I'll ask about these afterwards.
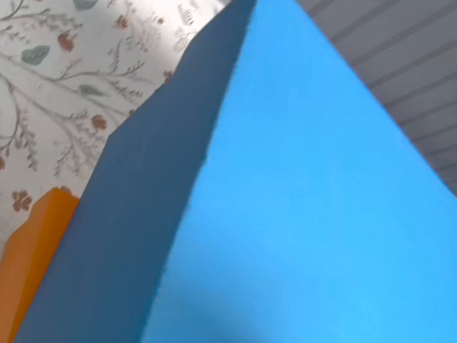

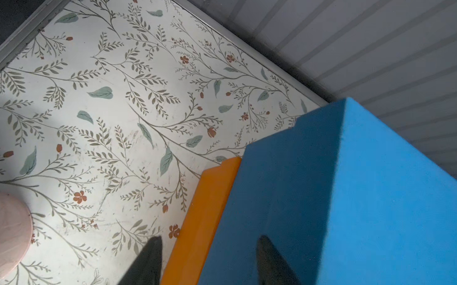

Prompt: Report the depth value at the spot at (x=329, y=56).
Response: Depth: 419 mm.

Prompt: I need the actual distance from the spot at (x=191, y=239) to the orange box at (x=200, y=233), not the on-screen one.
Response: About 22 mm apart.

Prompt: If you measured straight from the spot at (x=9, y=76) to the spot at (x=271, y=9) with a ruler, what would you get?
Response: I get 407 mm.

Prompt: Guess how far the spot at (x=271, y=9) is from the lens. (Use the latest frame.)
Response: It's about 370 mm away.

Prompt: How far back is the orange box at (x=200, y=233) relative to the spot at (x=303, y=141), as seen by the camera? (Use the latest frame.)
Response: Looks like 84 mm.

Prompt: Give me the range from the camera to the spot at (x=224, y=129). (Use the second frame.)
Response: Somewhere near 357 mm.

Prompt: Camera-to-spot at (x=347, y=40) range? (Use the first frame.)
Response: It's about 638 mm away.

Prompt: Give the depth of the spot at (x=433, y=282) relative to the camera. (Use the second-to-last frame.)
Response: 153 mm from the camera.

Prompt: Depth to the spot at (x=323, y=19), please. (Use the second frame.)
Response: About 360 mm from the camera.

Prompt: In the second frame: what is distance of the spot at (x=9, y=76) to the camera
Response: Roughly 230 mm.

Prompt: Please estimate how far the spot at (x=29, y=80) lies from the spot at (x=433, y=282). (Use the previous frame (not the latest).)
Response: Somewhere around 310 mm.

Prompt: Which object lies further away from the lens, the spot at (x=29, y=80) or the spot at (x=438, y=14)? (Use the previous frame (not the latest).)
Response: The spot at (x=438, y=14) lies farther out.

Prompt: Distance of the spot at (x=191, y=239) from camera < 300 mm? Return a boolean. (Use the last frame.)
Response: True

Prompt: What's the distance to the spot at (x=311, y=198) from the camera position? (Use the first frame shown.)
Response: The spot at (x=311, y=198) sits about 119 mm away.

